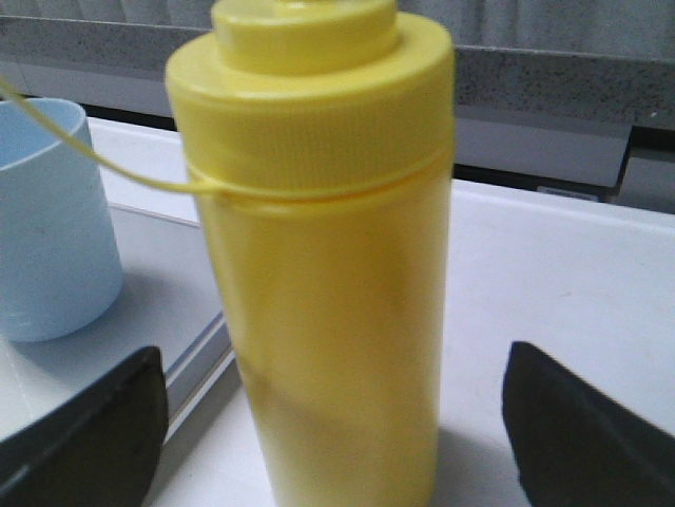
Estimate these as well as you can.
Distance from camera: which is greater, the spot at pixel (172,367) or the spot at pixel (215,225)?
The spot at pixel (172,367)
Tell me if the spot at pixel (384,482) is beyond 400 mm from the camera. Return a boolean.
False
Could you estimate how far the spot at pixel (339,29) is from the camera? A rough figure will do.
91 mm
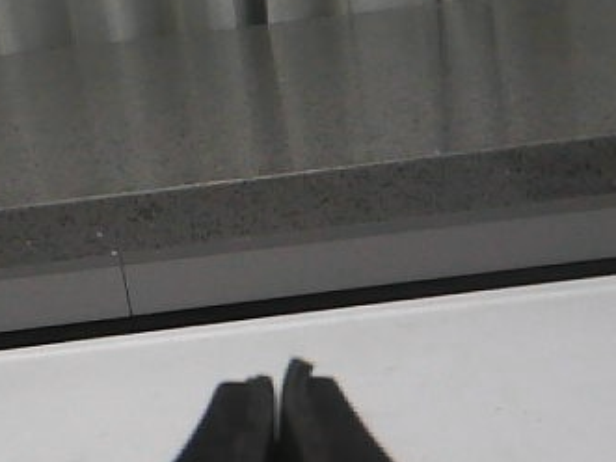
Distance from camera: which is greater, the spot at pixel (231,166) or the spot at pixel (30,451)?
The spot at pixel (231,166)
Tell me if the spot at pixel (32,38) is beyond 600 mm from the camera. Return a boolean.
True
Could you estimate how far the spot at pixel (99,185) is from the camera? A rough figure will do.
578 mm
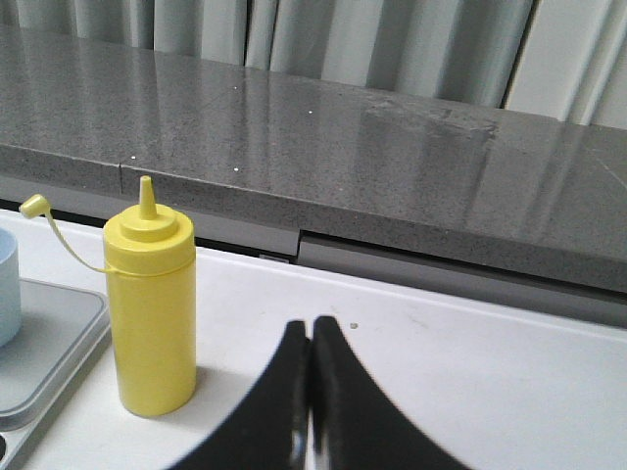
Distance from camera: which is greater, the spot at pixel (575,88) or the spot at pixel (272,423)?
The spot at pixel (575,88)
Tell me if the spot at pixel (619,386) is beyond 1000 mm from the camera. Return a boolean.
False
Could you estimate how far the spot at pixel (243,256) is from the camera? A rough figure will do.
608 mm
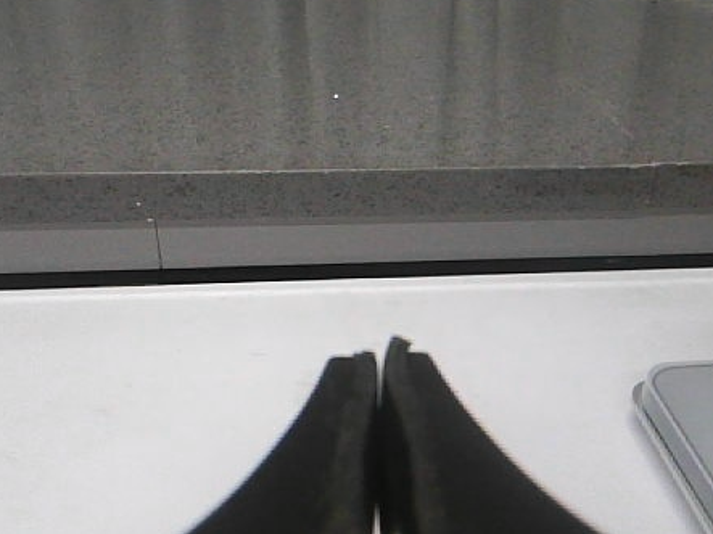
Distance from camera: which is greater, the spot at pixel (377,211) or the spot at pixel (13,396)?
The spot at pixel (377,211)
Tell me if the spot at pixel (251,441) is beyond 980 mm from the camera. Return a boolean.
False
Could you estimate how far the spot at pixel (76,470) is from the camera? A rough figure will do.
453 mm
